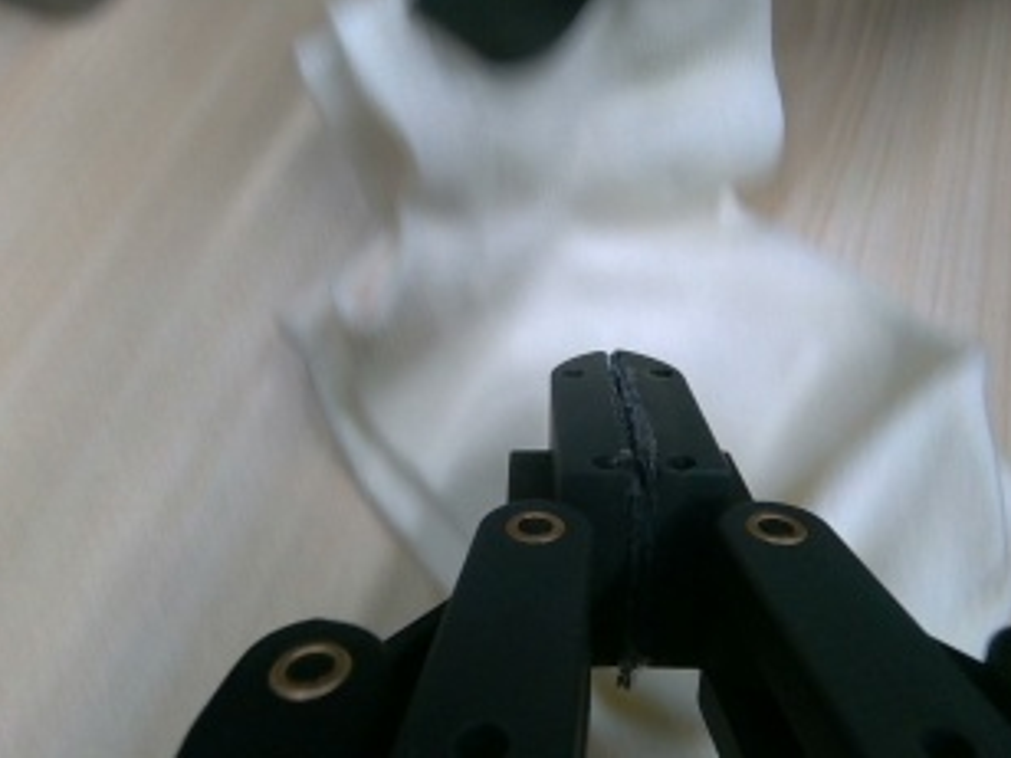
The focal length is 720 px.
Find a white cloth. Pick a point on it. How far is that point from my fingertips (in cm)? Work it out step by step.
Where the fingertips would meet: at (609, 411), depth ≈ 11.4 cm
White cloth: at (569, 244), depth ≈ 12.7 cm
Ahead = object depth − fingertip depth = 12.7 − 11.4 = 1.3 cm
Right of the fingertips ≈ -0.6 cm
Down from the fingertips ≈ -2.9 cm
Total distance = √(ahead² + right² + down²) = √(1.3² + (-0.6)² + (-2.9)²) = 3.2 cm
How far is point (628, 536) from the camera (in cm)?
6.5
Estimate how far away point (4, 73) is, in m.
0.142
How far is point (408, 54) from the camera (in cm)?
9.2
